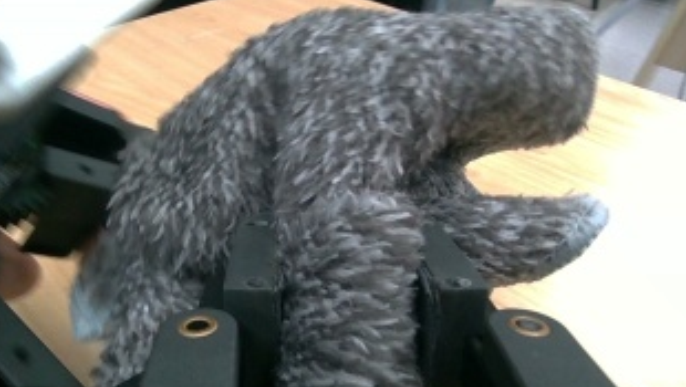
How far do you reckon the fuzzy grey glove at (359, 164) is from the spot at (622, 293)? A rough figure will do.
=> around 9 inches
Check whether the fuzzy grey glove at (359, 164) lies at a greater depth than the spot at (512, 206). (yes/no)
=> no
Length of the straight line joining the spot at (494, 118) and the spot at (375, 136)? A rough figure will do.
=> around 1 inch
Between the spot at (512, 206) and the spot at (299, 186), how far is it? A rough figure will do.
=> around 2 inches
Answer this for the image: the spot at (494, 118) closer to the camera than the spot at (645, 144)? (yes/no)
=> yes
